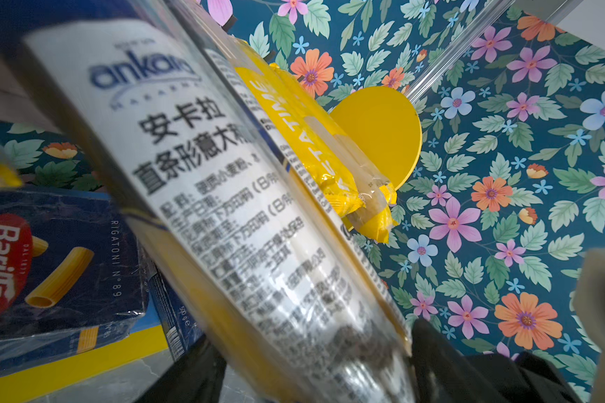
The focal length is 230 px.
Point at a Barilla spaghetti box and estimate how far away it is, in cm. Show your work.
Location: (73, 293)
Edges: (73, 192), (73, 354)
Span in pixels = 354 - 192 = 162 px
Real span ≈ 15.6 cm
Depth = focal length × real span / span in pixels = 230 × 15.6 / 162 = 22.1 cm
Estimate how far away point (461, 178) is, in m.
0.66
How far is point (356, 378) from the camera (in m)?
0.07
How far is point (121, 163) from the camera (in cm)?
5.7
